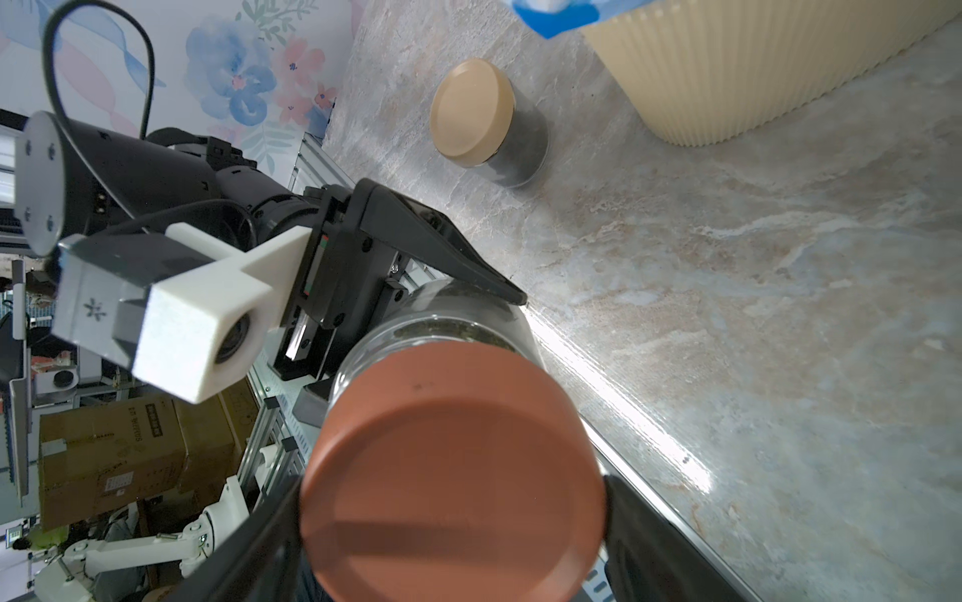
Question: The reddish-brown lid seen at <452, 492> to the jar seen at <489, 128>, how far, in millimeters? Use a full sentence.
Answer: The reddish-brown lid seen at <452, 492> and the jar seen at <489, 128> are 277 millimeters apart.

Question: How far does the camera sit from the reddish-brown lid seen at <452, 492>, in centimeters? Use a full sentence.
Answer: The distance from the camera to the reddish-brown lid seen at <452, 492> is 8.2 centimeters.

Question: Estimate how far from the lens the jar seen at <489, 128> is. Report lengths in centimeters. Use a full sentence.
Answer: The jar seen at <489, 128> sits 29.0 centimeters from the camera.

